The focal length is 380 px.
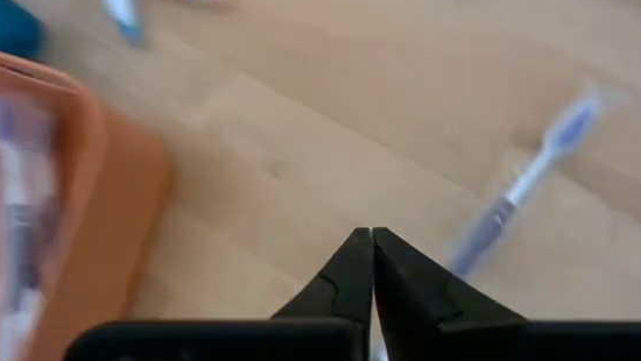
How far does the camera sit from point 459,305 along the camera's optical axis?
0.061 meters

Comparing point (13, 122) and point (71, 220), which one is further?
point (13, 122)

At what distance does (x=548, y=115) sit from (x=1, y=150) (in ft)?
1.022

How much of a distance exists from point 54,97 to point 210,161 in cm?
9.7

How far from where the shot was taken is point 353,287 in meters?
0.069

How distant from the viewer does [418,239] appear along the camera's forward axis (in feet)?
0.698

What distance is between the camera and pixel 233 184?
238 mm

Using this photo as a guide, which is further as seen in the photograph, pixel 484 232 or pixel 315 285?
pixel 484 232

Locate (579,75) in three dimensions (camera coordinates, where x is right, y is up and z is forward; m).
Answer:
(0.144, 0.058, 0.204)

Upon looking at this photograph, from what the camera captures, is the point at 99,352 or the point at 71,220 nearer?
the point at 99,352

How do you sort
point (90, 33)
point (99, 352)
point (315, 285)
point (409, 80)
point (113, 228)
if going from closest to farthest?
point (99, 352) < point (315, 285) < point (113, 228) < point (409, 80) < point (90, 33)

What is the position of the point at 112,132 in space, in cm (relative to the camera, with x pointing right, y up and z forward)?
(-9.5, 2.2, 17.6)

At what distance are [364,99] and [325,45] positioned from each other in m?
0.043

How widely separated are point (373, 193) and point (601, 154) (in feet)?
0.407

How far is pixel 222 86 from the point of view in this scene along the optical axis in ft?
0.810

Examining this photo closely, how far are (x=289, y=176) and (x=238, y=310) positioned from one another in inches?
3.37

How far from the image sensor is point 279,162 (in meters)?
0.233

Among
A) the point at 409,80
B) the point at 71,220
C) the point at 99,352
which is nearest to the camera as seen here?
the point at 99,352

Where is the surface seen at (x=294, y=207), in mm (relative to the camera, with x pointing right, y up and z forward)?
(-15, -16, 228)

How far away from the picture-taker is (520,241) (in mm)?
201

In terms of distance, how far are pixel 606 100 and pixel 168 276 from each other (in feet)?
0.898

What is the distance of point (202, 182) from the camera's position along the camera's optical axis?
9.53 inches

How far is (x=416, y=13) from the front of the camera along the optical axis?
0.227m
